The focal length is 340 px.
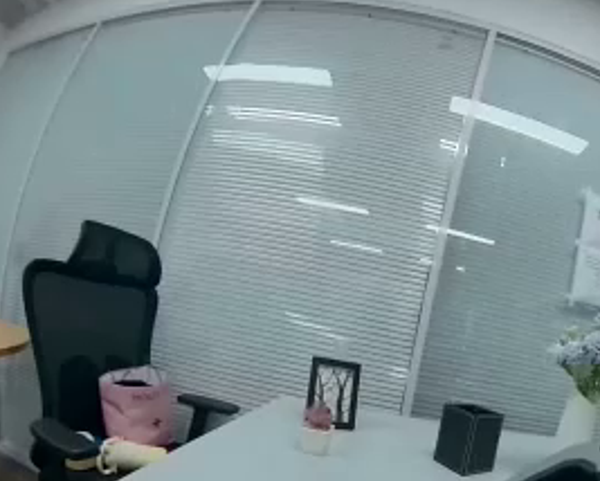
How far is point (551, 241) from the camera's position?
41.12 inches

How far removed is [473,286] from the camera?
3.554ft

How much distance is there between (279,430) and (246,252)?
31.54 inches

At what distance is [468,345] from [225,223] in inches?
39.46

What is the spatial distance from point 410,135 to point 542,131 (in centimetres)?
53.6

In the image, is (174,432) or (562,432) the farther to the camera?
(174,432)

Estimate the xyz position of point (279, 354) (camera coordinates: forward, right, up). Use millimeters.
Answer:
(1213, -86, -386)

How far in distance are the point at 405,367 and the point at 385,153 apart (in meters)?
0.789

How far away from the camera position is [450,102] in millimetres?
1308

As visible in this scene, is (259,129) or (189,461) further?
(259,129)

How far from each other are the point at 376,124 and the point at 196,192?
0.728m

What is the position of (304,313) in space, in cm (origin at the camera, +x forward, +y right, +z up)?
(122.5, 0.8, -24.9)

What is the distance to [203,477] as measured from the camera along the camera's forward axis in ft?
1.330

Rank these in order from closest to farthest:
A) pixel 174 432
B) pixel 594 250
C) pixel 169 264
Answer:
pixel 594 250 → pixel 174 432 → pixel 169 264

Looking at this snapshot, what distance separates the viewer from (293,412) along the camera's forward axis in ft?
2.563

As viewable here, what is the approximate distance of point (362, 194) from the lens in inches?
50.54

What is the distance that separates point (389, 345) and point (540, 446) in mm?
606

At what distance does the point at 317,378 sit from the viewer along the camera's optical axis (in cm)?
72.0

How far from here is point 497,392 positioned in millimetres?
950

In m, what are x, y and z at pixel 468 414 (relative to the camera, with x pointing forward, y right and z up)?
(0.474, 0.269, -0.289)

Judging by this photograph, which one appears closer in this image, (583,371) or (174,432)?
(583,371)

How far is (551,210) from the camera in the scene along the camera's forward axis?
1.079 meters

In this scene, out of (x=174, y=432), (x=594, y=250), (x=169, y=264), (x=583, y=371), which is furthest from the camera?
(x=169, y=264)
